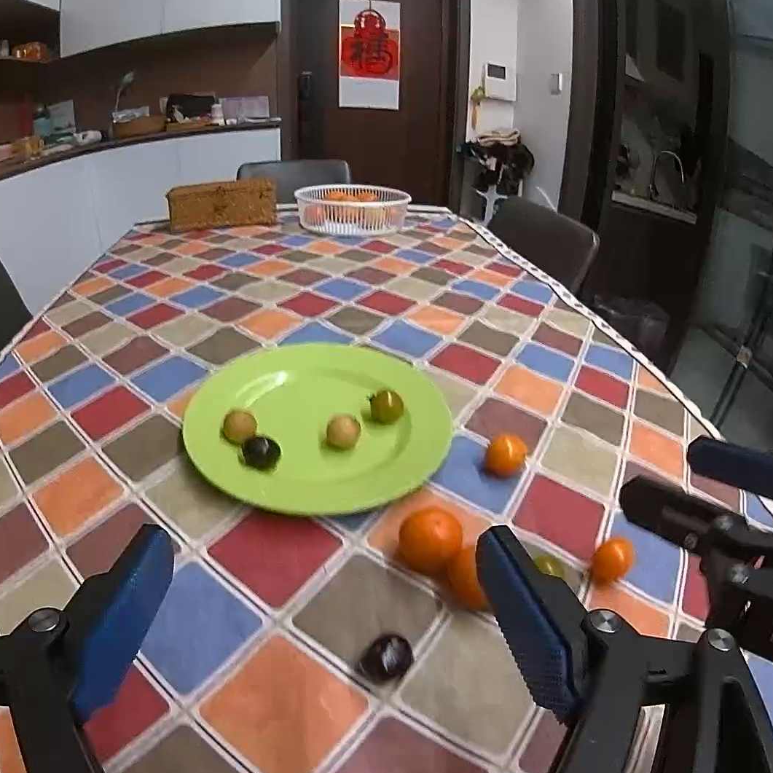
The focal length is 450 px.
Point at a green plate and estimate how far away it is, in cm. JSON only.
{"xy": [301, 484], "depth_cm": 31.5}
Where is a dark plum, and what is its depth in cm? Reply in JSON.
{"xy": [386, 657], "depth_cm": 20.1}
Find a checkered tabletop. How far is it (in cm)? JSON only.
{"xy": [257, 295], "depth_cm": 61.9}
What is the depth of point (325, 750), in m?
0.176
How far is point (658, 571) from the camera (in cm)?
24.6
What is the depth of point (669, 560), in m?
0.252
